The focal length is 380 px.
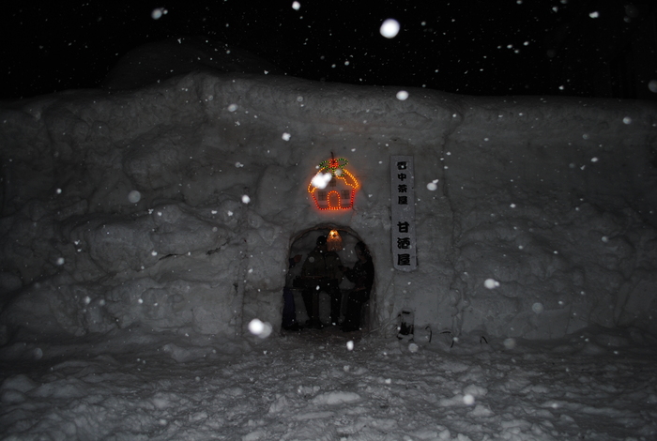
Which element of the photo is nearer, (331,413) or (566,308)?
(331,413)

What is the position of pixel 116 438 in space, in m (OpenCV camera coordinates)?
(-1.68, 1.73, 3.04)

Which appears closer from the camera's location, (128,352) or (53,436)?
(53,436)

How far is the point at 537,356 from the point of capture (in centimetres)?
500

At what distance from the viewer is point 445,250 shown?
6180 millimetres

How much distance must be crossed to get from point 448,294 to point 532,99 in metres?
3.59

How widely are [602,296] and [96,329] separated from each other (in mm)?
7353

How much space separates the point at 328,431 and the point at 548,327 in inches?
162

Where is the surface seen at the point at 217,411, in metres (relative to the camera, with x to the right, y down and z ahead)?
(-1.04, 1.78, 3.59)

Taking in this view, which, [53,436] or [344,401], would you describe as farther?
[344,401]

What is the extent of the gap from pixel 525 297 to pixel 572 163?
102 inches

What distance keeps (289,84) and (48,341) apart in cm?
496

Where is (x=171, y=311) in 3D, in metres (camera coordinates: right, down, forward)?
(-2.22, 1.28, 5.41)

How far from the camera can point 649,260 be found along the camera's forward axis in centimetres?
583

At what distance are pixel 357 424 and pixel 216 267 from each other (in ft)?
10.7

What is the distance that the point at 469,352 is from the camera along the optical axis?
17.4 ft

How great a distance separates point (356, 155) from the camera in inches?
260

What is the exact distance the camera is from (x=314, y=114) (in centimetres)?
621

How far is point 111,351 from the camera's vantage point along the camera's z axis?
495 centimetres

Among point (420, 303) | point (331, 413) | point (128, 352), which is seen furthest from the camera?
point (420, 303)

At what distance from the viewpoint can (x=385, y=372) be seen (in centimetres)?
459

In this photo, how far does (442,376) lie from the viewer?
4.43m

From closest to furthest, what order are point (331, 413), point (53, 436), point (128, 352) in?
point (53, 436)
point (331, 413)
point (128, 352)
